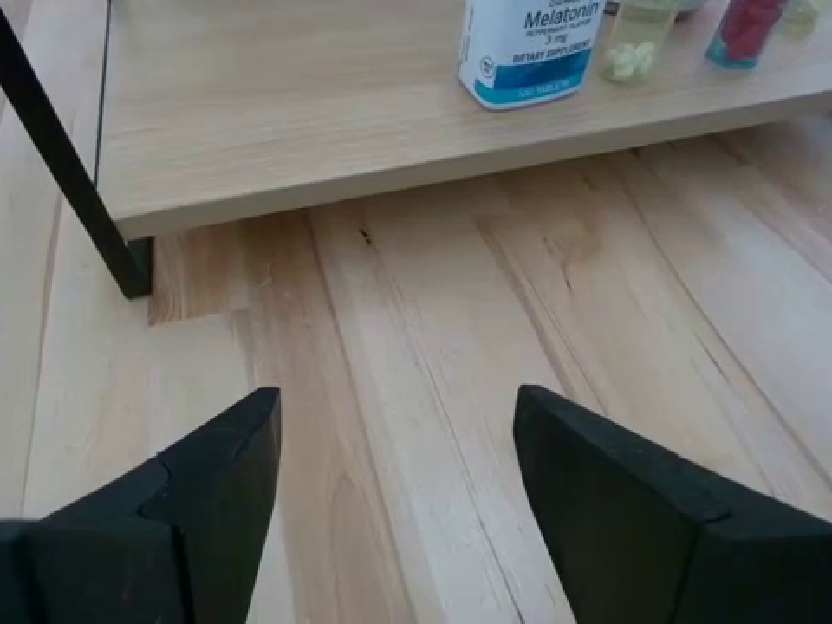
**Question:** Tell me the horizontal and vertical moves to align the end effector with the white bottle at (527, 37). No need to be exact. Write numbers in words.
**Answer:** Six centimetres right and eight centimetres up.

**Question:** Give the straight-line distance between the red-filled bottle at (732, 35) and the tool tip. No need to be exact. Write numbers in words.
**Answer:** Twenty-six centimetres.

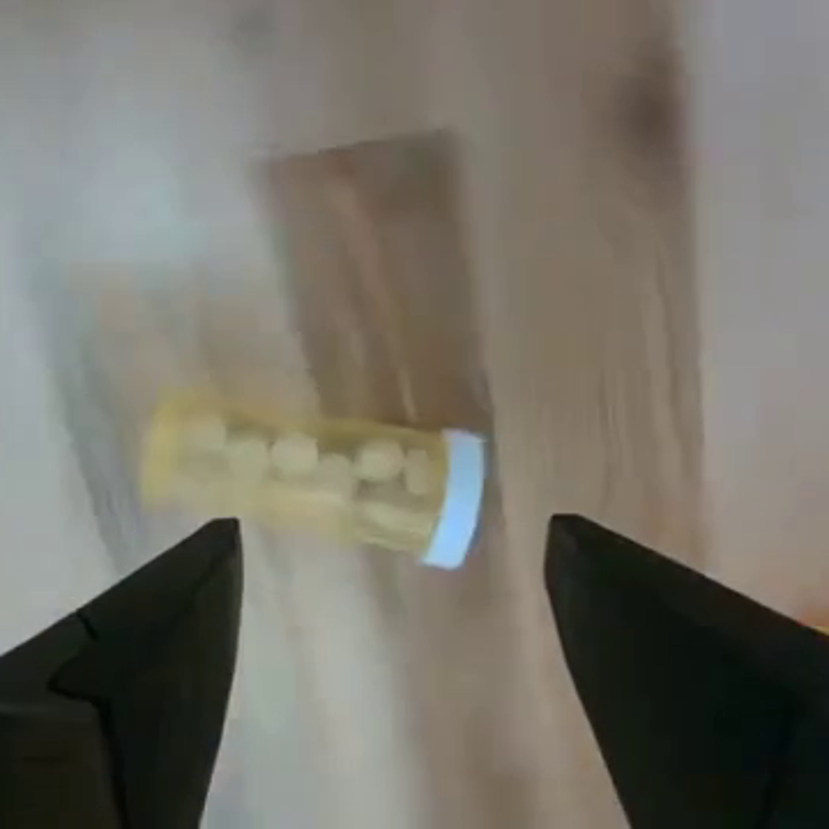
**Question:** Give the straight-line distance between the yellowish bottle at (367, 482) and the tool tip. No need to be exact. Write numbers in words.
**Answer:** Five centimetres.

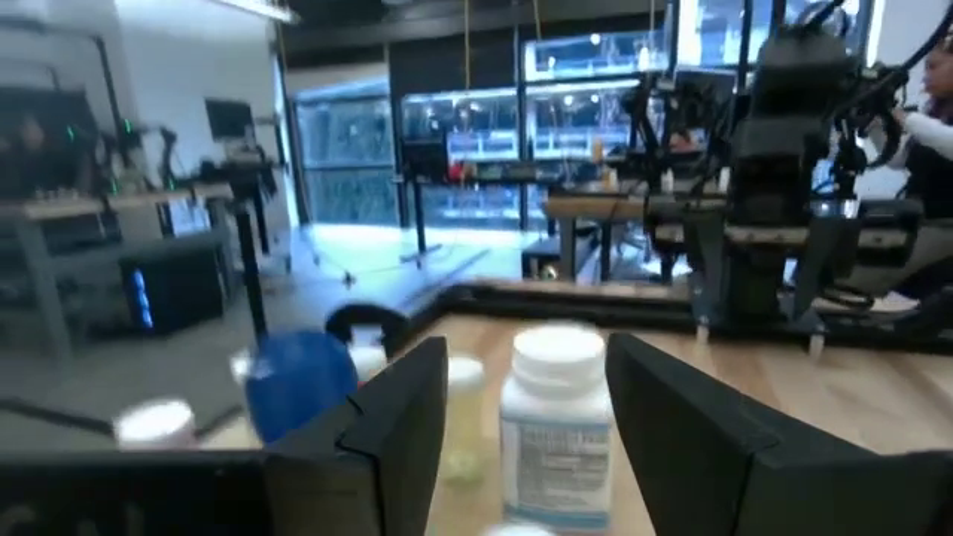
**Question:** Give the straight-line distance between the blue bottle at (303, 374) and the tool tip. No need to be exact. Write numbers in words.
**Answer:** Nine centimetres.

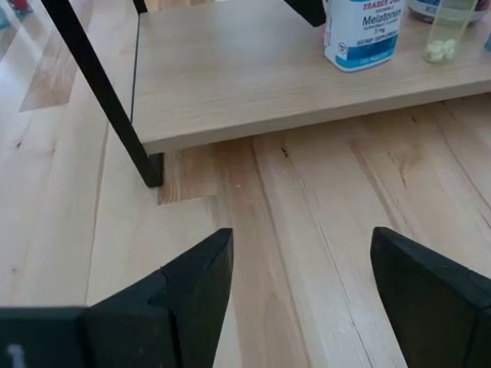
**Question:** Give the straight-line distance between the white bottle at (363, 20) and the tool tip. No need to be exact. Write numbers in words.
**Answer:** Eighteen centimetres.

